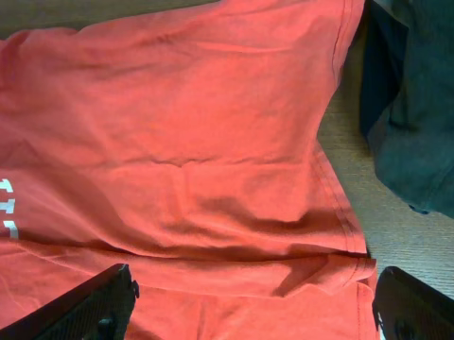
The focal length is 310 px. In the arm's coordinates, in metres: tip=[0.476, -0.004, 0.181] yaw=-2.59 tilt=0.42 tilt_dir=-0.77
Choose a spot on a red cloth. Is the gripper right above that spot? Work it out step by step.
Red cloth: at (142, 161)
Going straight down, the gripper lands at: (278, 203)
Error right in the picture ≈ -0.131 m
Error up in the picture ≈ 0.037 m
Picture right, in the arm's axes = (cos(yaw), sin(yaw)) = (cos(-2.59), sin(-2.59)) = (-0.852, -0.524)
Picture up, in the arm's axes = (-sin(yaw), cos(yaw)) = (0.524, -0.852)
Move = error right · picture right + error up · picture up = -0.131 · (-0.852, -0.524) + 0.037 · (0.524, -0.852) = (0.131, 0.037) m
Target = tip + move = (0.476, -0.004) + (0.131, 0.037) = (0.607, 0.033) m
Distance to move = √(0.131² + 0.037²) = 0.136 m
Lined up (within 0.02 m)? 0.136 ≥ 0.02, so no
